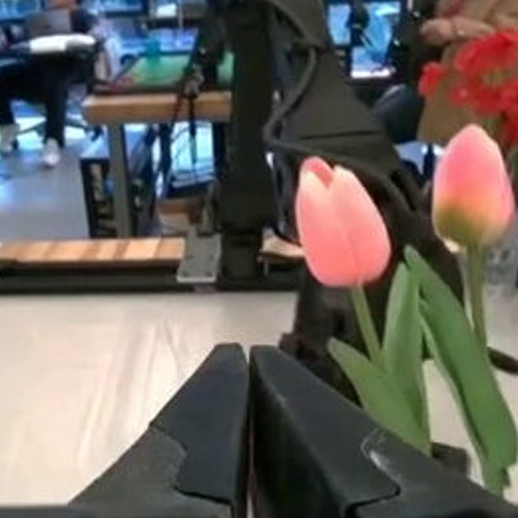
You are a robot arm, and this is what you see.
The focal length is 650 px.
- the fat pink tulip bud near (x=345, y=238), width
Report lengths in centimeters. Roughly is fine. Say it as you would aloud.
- three centimetres
